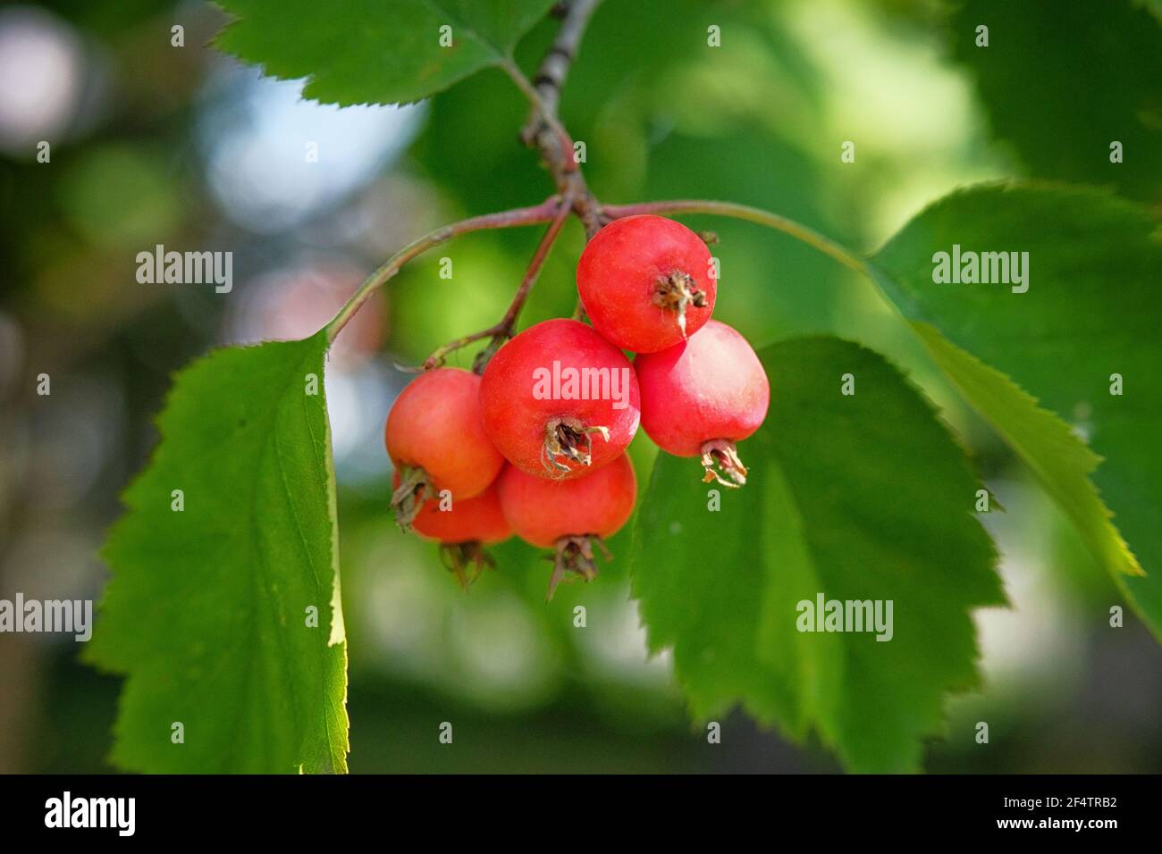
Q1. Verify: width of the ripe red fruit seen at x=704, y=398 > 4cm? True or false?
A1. false

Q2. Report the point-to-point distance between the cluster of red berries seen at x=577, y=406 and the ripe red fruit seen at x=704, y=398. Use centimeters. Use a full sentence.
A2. The ripe red fruit seen at x=704, y=398 lies at a distance from the cluster of red berries seen at x=577, y=406 of about 1.5cm.

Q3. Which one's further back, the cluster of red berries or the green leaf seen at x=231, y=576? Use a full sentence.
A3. Of the pair the cluster of red berries and the green leaf seen at x=231, y=576, the one farther out is the green leaf.

